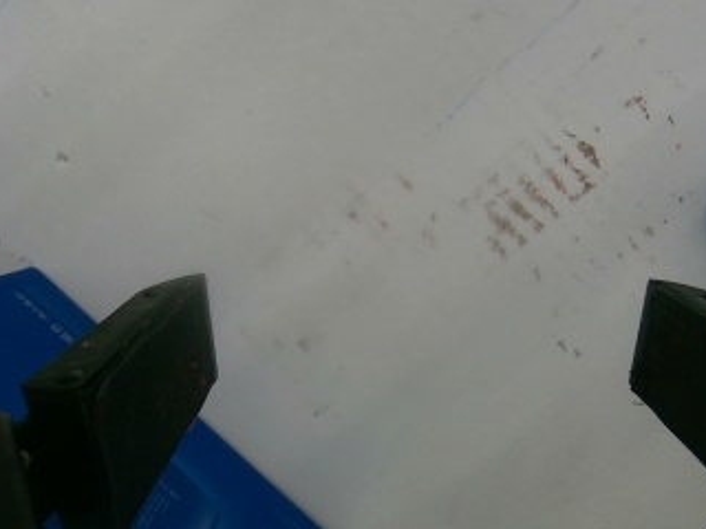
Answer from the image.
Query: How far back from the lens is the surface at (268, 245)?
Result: ~25.2 cm
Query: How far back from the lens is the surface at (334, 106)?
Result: ~23.7 cm
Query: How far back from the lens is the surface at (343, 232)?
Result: ~25.0 cm
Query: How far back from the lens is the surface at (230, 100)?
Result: ~23.7 cm
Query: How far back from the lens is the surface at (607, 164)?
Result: ~24.0 cm
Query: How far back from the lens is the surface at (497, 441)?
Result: ~27.4 cm
